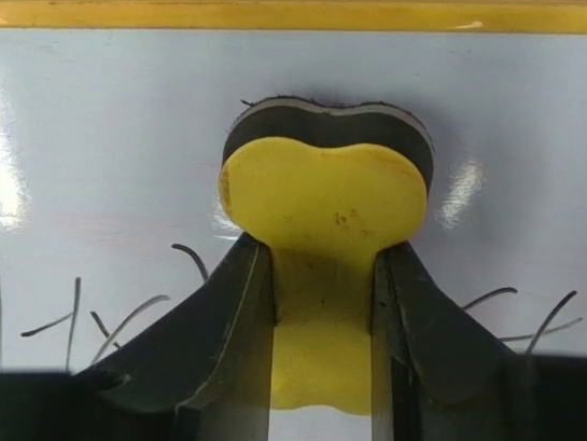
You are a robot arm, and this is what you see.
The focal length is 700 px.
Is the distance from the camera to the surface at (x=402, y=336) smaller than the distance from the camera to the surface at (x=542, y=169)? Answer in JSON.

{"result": true}

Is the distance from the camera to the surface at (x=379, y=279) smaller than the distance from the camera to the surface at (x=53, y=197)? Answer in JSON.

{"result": true}

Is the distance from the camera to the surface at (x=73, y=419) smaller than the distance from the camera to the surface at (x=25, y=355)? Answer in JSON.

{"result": true}

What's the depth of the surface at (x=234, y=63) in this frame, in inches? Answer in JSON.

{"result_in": 5.3}

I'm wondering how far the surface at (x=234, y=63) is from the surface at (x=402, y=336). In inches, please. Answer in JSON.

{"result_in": 2.7}

